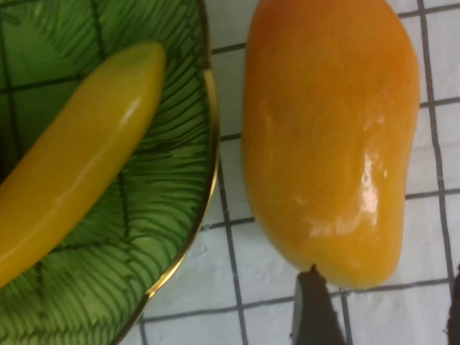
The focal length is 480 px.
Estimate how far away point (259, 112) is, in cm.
18.9
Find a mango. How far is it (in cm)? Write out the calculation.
Position in the image: (331, 91)
Edge pixels: (242, 135), (411, 143)
Size in the image = sqrt((411 - 242)**2 + (143 - 135)**2) = 169 px
Real size ~ 6.6 cm
Distance from the camera = focal length * real size / size in the image = 480 * 6.6 / 169 = 18.7 cm
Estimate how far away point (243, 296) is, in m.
0.238
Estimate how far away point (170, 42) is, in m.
0.221
